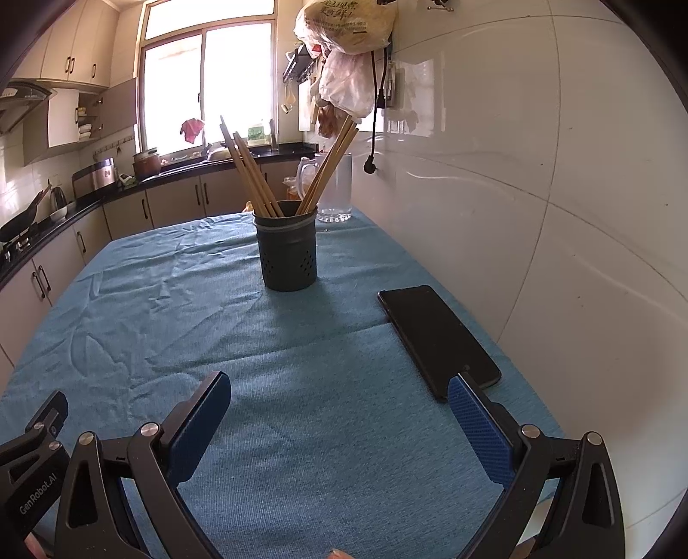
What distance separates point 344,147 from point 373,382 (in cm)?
26.7

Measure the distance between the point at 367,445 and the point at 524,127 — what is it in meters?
0.431

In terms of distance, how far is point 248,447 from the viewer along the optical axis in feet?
0.542

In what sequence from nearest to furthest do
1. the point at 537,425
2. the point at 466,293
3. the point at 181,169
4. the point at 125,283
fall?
1. the point at 537,425
2. the point at 125,283
3. the point at 466,293
4. the point at 181,169

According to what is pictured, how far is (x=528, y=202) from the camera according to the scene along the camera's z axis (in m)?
0.287

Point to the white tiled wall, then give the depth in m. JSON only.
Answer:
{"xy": [559, 215], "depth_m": 0.240}

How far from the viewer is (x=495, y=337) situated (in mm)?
404

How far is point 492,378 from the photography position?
0.207 m

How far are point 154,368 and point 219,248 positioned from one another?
28.5 centimetres

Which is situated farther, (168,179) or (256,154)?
(256,154)

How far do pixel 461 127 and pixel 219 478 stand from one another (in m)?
0.579

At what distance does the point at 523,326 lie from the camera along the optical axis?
0.335m

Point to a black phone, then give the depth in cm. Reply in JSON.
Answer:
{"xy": [434, 335], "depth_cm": 25.7}

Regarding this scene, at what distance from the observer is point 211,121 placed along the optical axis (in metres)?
1.518

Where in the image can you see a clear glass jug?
[338,189]

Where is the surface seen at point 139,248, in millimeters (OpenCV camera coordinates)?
(-457, -113, 470)

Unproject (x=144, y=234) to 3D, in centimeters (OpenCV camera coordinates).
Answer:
(-51.2, -16.6, 54.2)

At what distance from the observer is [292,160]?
4.488ft

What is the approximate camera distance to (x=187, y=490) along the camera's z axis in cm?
12.7

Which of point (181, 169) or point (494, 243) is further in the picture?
point (181, 169)
